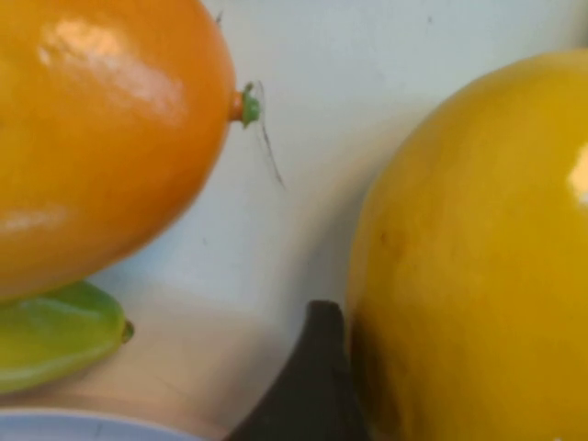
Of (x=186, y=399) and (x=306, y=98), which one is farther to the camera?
(x=186, y=399)

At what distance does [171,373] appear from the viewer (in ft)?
0.51

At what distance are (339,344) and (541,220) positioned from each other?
0.125ft

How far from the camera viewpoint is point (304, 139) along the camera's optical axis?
13.7 centimetres

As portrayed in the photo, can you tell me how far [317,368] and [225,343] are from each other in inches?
2.88

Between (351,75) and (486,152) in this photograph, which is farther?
(351,75)

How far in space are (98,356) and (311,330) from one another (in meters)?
0.07

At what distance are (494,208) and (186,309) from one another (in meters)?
0.09

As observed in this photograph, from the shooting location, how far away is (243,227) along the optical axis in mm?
143

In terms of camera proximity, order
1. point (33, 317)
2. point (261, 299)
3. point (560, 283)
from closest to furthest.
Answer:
point (560, 283), point (33, 317), point (261, 299)

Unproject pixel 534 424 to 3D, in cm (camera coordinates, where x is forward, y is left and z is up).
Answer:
(8.1, -3.5, -2.8)

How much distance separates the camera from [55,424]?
140mm

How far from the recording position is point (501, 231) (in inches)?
3.31

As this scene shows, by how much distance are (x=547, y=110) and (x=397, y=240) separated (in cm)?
3.1

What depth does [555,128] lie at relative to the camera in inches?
3.32

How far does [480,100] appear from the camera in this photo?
94 millimetres

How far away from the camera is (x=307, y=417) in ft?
0.23

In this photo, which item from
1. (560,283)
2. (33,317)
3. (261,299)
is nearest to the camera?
(560,283)

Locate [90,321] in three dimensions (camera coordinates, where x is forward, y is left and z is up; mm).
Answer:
(132, 47, -22)

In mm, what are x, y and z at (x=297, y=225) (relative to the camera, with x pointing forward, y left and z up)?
(143, -2, 1)

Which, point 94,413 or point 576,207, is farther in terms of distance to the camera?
point 94,413

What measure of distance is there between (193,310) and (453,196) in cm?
8.4

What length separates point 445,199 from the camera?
0.09m
